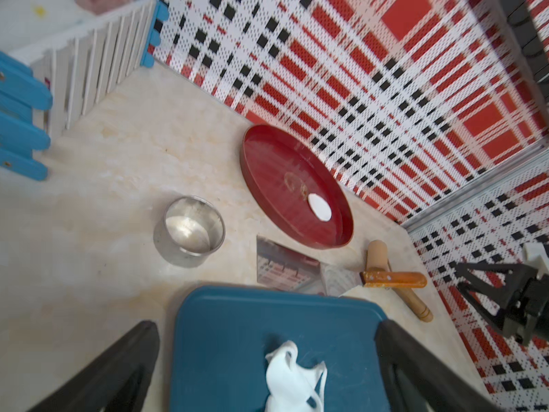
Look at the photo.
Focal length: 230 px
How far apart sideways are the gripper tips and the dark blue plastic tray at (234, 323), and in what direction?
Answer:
left by 3.1 centimetres
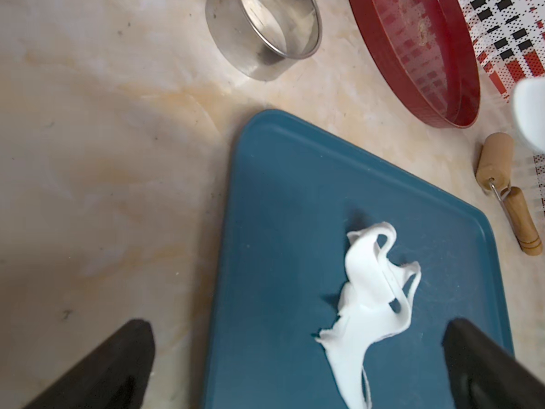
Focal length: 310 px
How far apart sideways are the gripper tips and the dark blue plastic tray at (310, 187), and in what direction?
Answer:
right by 1.0 centimetres
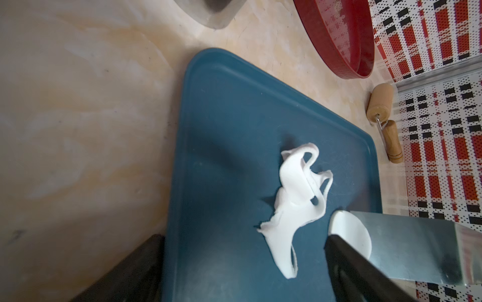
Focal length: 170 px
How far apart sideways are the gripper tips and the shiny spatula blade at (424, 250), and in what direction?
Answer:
right by 20.2 centimetres
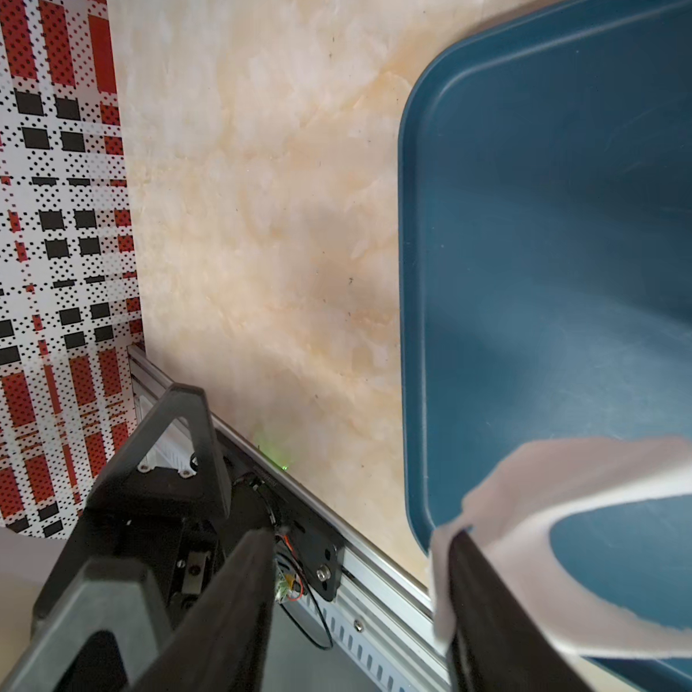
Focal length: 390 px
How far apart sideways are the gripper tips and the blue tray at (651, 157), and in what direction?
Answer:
right by 11.0 centimetres
